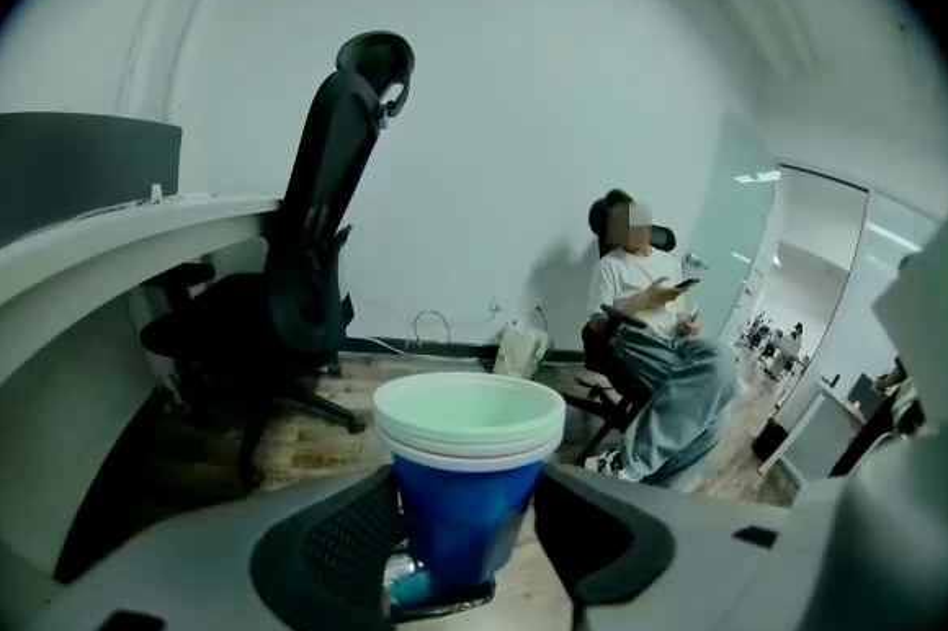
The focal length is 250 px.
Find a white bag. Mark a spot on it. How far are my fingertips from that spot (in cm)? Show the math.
Where the fingertips would meet: at (483, 462), depth ≈ 11.0 cm
White bag: at (525, 347), depth ≈ 118.4 cm
Ahead = object depth - fingertip depth = 118.4 - 11.0 = 107.4 cm
Right of the fingertips ≈ 28.1 cm
Down from the fingertips ≈ -6.0 cm
Straight-line distance = √(ahead² + right² + down²) = √(107.4² + 28.1² + (-6.0)²) = 111.2 cm
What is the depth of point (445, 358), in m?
1.426
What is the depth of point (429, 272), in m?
1.145
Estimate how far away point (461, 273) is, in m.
1.196
